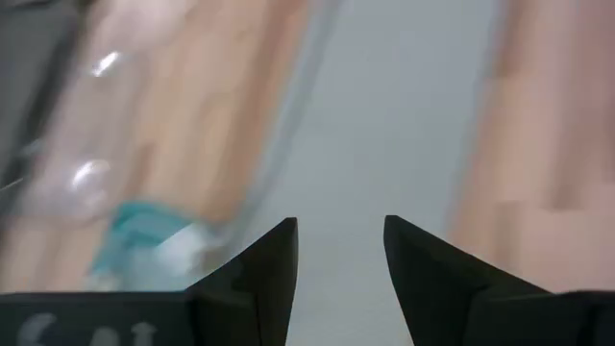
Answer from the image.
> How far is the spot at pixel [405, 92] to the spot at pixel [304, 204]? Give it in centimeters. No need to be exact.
13 cm
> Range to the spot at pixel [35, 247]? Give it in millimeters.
398 mm
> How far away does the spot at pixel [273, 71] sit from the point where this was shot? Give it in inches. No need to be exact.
13 in
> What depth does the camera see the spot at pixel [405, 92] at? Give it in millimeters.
273 mm
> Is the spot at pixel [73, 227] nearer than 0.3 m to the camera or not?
No
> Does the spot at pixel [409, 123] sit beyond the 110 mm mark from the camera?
Yes
